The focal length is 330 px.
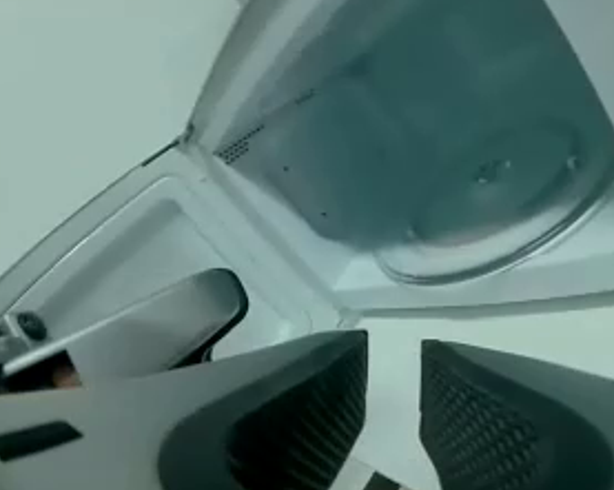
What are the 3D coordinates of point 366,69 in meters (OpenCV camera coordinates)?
(0.072, -0.233, 0.404)

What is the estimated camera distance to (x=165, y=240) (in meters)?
0.301

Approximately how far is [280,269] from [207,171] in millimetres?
110

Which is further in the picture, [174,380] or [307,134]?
[307,134]

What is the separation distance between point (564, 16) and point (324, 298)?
0.301 metres

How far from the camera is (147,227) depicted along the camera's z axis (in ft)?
0.962

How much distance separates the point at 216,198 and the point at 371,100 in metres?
0.250

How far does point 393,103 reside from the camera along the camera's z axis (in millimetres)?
414

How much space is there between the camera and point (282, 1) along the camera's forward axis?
0.141 meters

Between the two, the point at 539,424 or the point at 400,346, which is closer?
the point at 539,424

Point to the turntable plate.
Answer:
(497, 198)

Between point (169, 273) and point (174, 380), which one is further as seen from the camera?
point (169, 273)

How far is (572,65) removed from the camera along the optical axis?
233mm

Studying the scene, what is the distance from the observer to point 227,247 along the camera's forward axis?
31.0cm

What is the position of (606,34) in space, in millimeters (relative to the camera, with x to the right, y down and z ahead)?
(93, -65, 64)

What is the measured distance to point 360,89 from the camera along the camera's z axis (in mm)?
409

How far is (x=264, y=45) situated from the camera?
0.556 ft
